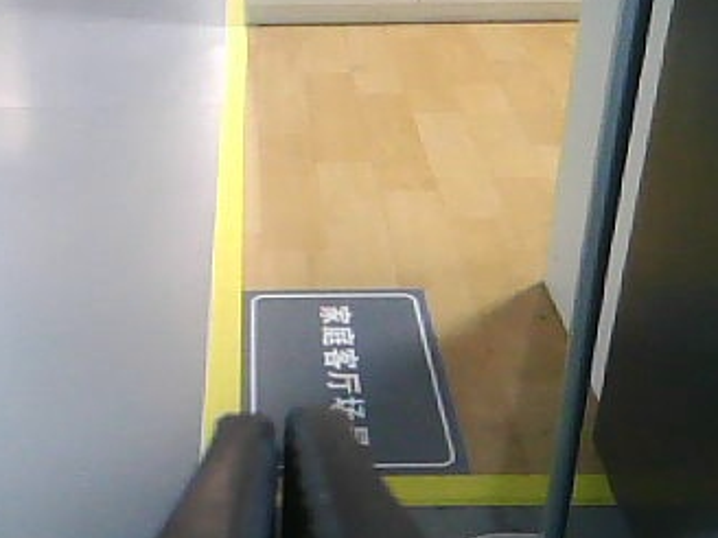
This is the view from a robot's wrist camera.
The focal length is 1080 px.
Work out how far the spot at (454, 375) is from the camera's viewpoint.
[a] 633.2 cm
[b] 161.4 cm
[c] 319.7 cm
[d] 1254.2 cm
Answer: b
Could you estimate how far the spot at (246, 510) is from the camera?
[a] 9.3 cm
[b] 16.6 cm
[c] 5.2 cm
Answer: a
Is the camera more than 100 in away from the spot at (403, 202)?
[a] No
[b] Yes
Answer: a
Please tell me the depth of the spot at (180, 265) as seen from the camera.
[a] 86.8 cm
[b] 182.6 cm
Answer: b
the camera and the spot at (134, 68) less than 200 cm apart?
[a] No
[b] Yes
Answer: a
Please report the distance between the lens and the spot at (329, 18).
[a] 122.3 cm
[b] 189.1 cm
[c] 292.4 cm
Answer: c
